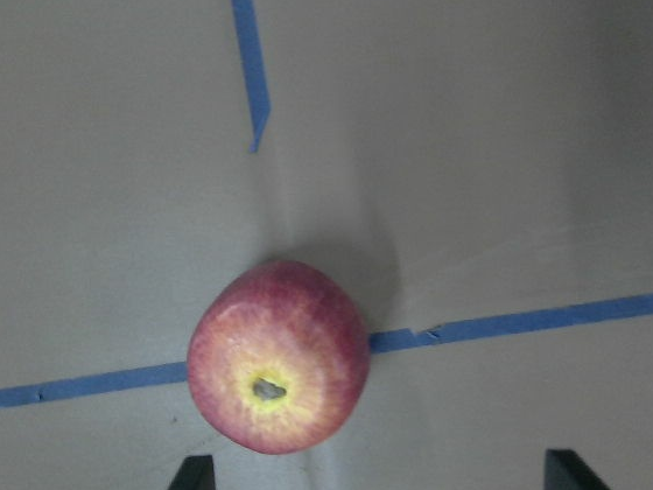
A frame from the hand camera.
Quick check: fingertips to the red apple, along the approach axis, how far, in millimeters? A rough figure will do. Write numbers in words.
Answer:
forty-one millimetres
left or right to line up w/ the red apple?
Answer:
left
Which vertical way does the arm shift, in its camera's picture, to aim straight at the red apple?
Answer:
up
